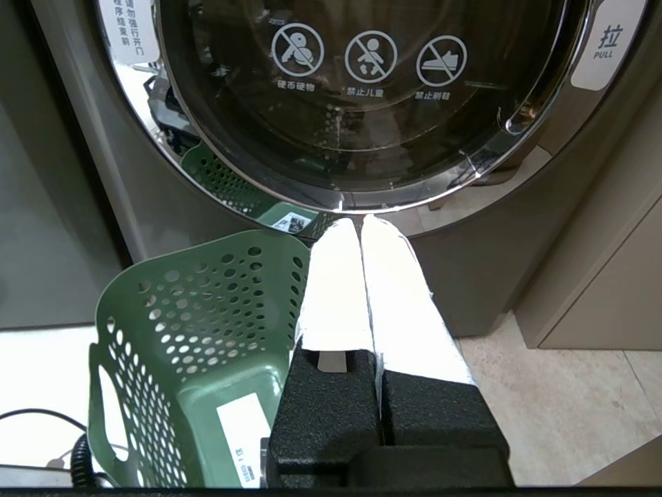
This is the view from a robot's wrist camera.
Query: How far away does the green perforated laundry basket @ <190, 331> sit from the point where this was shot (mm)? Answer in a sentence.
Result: The green perforated laundry basket @ <190, 331> appears at a camera distance of 677 mm.
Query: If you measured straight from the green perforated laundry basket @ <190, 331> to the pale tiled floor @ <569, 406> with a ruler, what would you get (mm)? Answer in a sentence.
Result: From the green perforated laundry basket @ <190, 331> to the pale tiled floor @ <569, 406> it is 668 mm.
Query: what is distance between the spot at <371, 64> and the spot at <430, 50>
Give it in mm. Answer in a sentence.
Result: The 3D distance between the spot at <371, 64> and the spot at <430, 50> comes to 59 mm.
